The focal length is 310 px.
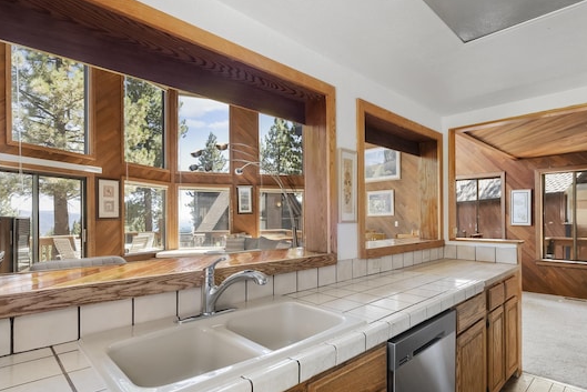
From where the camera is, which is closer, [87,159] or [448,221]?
[448,221]

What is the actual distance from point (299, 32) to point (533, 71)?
165cm

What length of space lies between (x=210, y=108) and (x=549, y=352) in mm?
6973

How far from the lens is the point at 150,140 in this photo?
6.45 meters

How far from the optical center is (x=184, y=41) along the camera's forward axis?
1355 millimetres

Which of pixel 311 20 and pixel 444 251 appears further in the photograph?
pixel 444 251

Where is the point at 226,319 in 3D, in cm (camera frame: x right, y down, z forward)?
(-26, 49, 124)

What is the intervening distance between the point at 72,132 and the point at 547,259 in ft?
26.1

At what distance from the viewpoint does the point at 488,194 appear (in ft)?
18.5

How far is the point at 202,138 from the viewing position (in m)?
7.04

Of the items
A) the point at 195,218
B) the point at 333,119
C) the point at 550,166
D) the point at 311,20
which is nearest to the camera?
the point at 311,20

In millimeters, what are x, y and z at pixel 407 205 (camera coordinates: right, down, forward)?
(2305, 208, 6144)

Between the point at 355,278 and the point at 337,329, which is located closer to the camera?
the point at 337,329

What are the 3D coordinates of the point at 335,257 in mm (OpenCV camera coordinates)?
(258, 368, 1852)

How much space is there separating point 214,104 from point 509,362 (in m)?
6.81

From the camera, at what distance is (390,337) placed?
3.71ft

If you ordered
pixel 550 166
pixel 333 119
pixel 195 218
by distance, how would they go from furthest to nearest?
pixel 195 218 → pixel 550 166 → pixel 333 119

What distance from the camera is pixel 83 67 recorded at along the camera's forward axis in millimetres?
5572

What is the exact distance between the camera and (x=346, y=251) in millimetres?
1956

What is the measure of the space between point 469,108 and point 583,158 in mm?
3497

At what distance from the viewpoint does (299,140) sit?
753 centimetres

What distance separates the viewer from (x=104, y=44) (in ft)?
4.44

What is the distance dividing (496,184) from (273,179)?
467 cm
